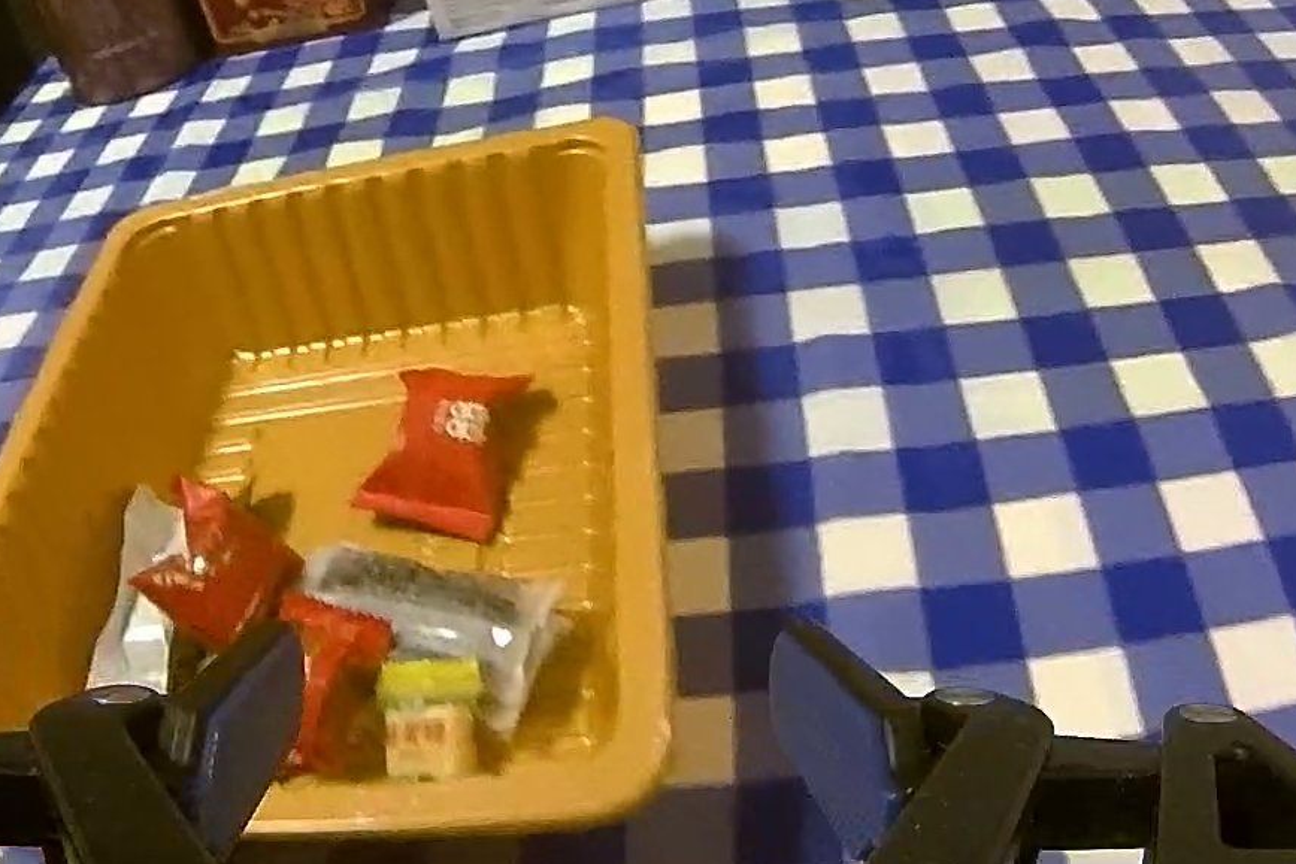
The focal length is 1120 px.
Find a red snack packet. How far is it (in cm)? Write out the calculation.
Location: (436, 478)
Opposite edges: (422, 525), (461, 372)
Apparent size = √((461 − 422)² + (525 − 372)²) = 158 px
Physical size ≈ 5.4 cm
Depth = focal length × physical size / apparent size = 1120 × 5.4 / 158 = 38.3 cm
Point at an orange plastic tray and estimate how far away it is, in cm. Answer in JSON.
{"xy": [238, 336], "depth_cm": 45.1}
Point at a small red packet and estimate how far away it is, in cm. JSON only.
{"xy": [336, 639], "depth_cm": 29.5}
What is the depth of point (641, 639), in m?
0.24
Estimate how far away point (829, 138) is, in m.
0.48
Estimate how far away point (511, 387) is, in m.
0.38
